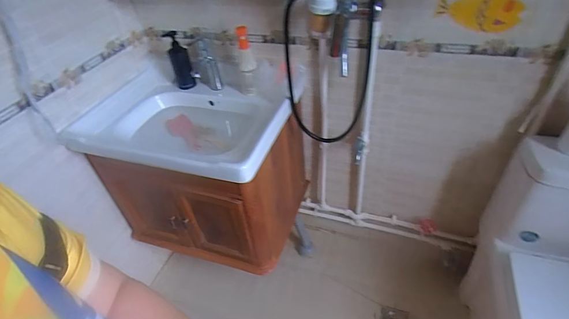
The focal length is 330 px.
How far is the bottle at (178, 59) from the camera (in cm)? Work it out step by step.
Edges: (170, 30), (189, 89)
Actual size ≈ 20.5 cm
Size in pixels = sqrt((189 - 170)^2 + (89 - 30)^2) = 62 px
Depth = focal length * actual size / size in pixels = 330 * 20.5 / 62 = 109.1 cm
